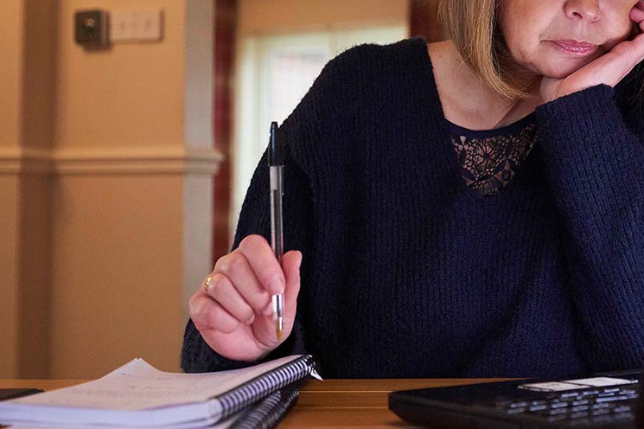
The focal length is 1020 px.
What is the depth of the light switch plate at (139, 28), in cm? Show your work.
Opposite edges: (109, 27), (163, 25)
Real size ~ 16.5 cm
Size in pixels = sqrt((163 - 109)**2 + (27 - 25)**2) = 54 px
Distance from the camera = focal length * real size / size in pixels = 1020 * 16.5 / 54 = 311.7 cm
